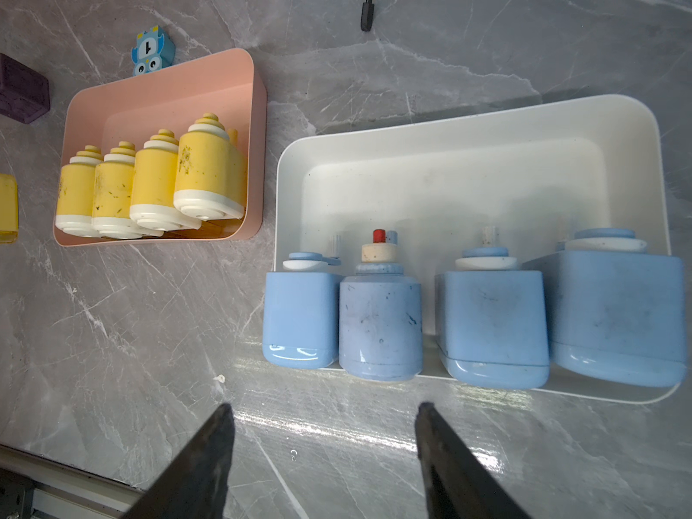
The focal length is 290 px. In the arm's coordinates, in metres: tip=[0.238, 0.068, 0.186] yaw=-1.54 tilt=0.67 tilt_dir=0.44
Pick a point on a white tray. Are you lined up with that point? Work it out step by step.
White tray: at (458, 180)
Where the gripper would land, going straight down: (369, 364)
Gap right in the picture ≈ 0.065 m
Gap up in the picture ≈ 0.134 m
Picture right, in the arm's axes = (cos(yaw), sin(yaw)) = (cos(-1.54), sin(-1.54)) = (0.031, -1.000)
Picture up, in the arm's axes = (-sin(yaw), cos(yaw)) = (1.000, 0.031)
Move = gap right · picture right + gap up · picture up = 0.065 · (0.031, -1.000) + 0.134 · (1.000, 0.031) = (0.136, -0.061) m
Target = tip + move = (0.238, 0.068) + (0.136, -0.061) = (0.374, 0.007) m
Distance to move = √(0.136² + (-0.061)²) = 0.149 m
Lined up (within 0.02 m)? 0.149 ≥ 0.02, so no
